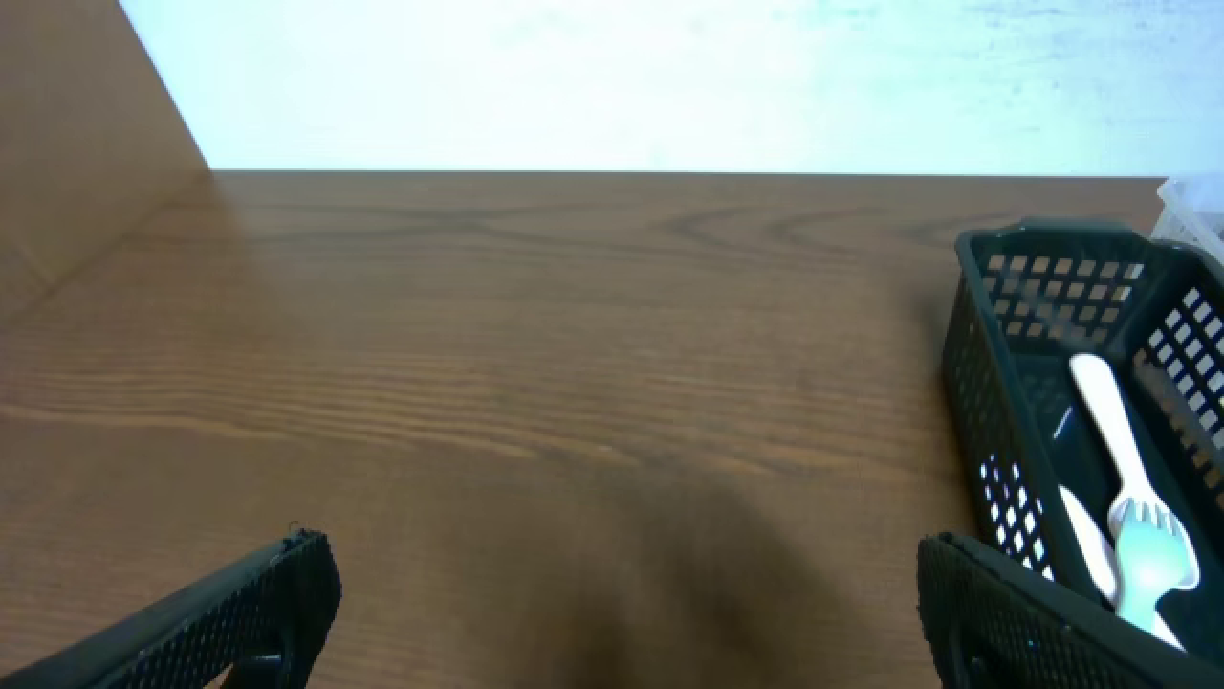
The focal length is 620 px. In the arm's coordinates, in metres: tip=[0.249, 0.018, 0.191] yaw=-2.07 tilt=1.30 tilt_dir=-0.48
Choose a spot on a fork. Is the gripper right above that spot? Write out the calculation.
Fork: at (1154, 557)
Spot straight below the gripper: below the image
Error right in the image ~ 0.234 m
Error up in the image ~ 0.096 m
Image right, in the arm's axes = (cos(yaw), sin(yaw)) = (cos(-2.07), sin(-2.07)) = (-0.479, -0.878)
Image up, in the arm's axes = (-sin(yaw), cos(yaw)) = (0.878, -0.479)
Move = error right * image right + error up * image up = 0.234 * (-0.479, -0.878) + 0.096 * (0.878, -0.479) = (-0.028, -0.251) m
New position = tip + move = (0.249, 0.018) + (-0.028, -0.251) = (0.221, -0.233) m
Length of the move = sqrt((-0.028)**2 + (-0.251)**2) = 0.253 m
Lined up (within 0.02 m)? 0.253 >= 0.02, so no
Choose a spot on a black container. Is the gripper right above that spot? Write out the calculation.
Black container: at (1073, 288)
Spot straight below the gripper: below the image
Error right in the image ~ 0.268 m
Error up in the image ~ 0.253 m
Image right, in the arm's axes = (cos(yaw), sin(yaw)) = (cos(-2.07), sin(-2.07)) = (-0.479, -0.878)
Image up, in the arm's axes = (-sin(yaw), cos(yaw)) = (0.878, -0.479)
Move = error right * image right + error up * image up = 0.268 * (-0.479, -0.878) + 0.253 * (0.878, -0.479) = (0.094, -0.356) m
New position = tip + move = (0.249, 0.018) + (0.094, -0.356) = (0.343, -0.338) m
Length of the move = sqrt(0.094**2 + (-0.356)**2) = 0.368 m
Lined up (within 0.02 m)? 0.368 >= 0.02, so no
